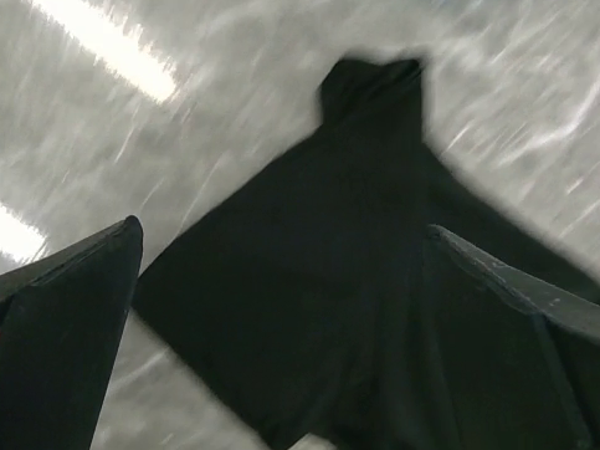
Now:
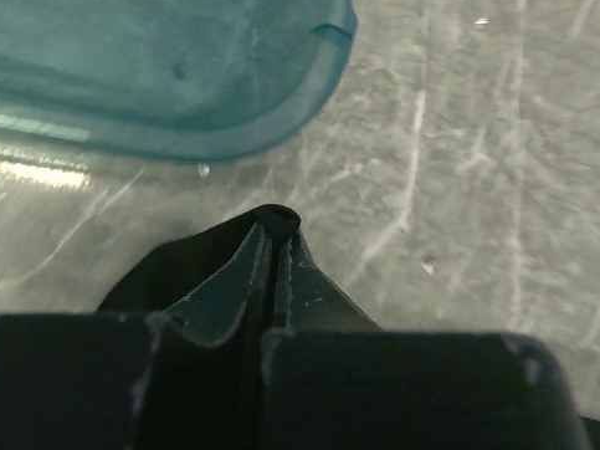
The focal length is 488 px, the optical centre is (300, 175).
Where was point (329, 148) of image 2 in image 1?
[537, 36]
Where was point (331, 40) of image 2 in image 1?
out of view
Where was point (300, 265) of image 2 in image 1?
on the gripper
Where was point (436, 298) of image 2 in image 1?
[568, 216]
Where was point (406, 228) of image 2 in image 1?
[569, 139]
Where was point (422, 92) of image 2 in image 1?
out of view
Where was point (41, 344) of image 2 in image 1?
on the gripper
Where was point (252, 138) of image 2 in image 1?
out of view
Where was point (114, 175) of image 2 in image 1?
out of view
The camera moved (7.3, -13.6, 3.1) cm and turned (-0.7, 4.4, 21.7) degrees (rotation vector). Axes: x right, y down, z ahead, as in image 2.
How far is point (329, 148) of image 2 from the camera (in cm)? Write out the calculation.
In image 1: (537, 36)
Lens distortion: small
With the camera's turn undone = (537, 36) rotated by (0.7, -4.4, -21.7) degrees = (427, -35)
Disparity in y = -35 - 148 = -183 px
Pixels from centre = -35 - 175 = -210 px
Depth = (focal length * move down - pixels from centre * move ahead) / disparity = (488 * (-13.6) - (-210) * 3.1) / (-183) = (-6636.8 - (-651)) / (-183) = -5985.8 / (-183) = 32.7 cm
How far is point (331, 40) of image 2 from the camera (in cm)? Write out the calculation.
In image 1: out of view, so can't triangulate
Depth ~ 22.9 cm
